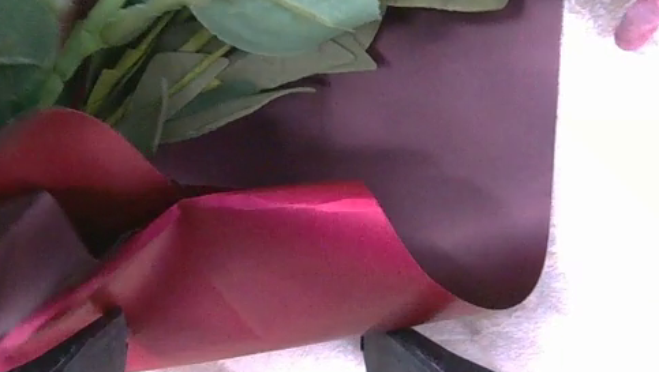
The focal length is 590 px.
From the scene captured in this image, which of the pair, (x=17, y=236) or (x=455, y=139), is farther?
(x=455, y=139)

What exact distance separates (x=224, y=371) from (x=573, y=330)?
9.4cm

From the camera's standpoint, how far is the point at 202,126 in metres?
0.135

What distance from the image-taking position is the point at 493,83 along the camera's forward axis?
141 mm

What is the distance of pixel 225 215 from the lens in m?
0.112

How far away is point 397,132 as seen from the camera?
147mm

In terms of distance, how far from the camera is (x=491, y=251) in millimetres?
145

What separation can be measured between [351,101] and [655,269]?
7.7cm

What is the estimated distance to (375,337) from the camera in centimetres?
13.7

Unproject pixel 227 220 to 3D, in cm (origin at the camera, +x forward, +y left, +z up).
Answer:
(11.2, 2.0, -0.7)

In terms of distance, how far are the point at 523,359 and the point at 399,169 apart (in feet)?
0.177

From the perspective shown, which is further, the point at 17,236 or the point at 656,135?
the point at 656,135

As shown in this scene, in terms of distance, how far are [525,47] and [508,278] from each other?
53 millimetres

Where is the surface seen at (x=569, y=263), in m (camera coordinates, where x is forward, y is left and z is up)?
(0.143, -0.054, -0.018)

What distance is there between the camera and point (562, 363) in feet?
0.477

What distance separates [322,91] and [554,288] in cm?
7.1

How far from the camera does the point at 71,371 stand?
0.097 m

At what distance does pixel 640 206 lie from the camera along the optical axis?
138 millimetres

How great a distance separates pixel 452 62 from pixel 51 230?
0.317ft

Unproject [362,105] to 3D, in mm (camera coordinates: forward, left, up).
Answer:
(148, -7, 20)

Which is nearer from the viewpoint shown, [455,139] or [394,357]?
[394,357]
